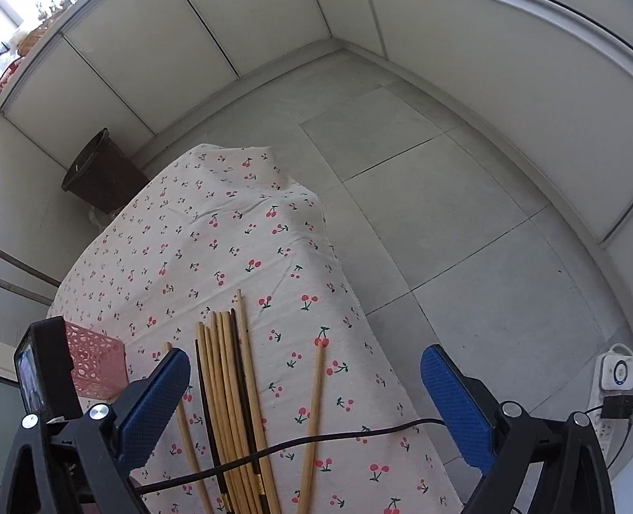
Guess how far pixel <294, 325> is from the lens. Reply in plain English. Around 9.6 in.
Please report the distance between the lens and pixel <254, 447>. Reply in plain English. About 7.9 in.
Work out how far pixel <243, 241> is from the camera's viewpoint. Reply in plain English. It's 12.1 in away.
